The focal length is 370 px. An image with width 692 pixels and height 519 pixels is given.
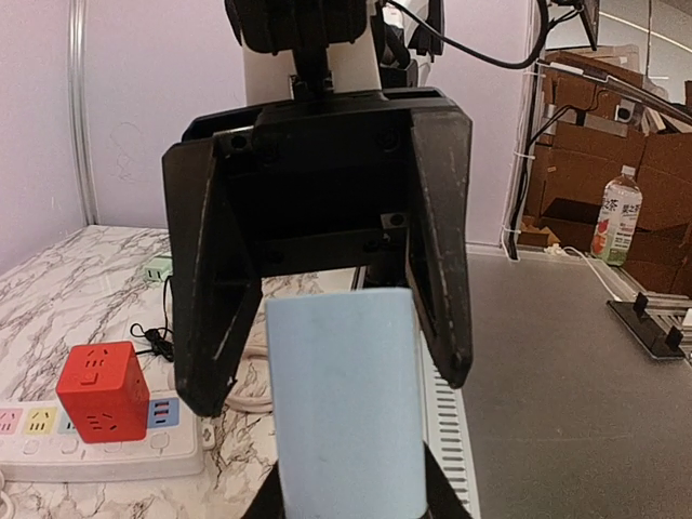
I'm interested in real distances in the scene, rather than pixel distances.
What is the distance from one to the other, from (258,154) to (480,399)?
325mm

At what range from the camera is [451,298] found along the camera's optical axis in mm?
81

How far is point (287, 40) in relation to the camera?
9.3 centimetres

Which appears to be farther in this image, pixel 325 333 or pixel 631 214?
pixel 631 214

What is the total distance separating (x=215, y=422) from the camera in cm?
30.0

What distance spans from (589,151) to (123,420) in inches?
82.63

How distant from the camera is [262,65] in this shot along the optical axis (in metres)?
0.131

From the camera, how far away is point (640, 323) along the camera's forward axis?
45.0 centimetres

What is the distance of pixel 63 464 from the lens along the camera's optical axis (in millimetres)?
196

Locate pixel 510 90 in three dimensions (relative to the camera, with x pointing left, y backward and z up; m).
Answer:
(-0.301, -0.596, 0.335)

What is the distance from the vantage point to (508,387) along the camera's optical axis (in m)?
0.356

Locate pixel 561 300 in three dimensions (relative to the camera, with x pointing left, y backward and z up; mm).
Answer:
(-340, -528, -54)

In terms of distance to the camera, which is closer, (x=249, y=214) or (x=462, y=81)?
(x=249, y=214)

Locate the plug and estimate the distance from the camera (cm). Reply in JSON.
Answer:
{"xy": [159, 268], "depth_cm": 52.1}

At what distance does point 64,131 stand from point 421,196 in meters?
0.969

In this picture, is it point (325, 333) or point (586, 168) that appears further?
point (586, 168)

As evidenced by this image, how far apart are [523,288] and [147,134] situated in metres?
0.834

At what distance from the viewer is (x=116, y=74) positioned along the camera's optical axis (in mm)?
648
